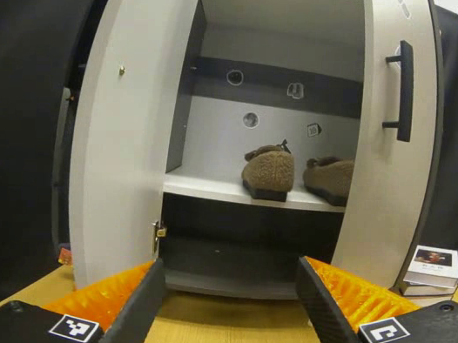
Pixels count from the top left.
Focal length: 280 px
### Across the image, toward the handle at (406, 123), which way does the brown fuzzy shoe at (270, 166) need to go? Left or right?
Right.

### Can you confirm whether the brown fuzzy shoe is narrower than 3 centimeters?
Nope.

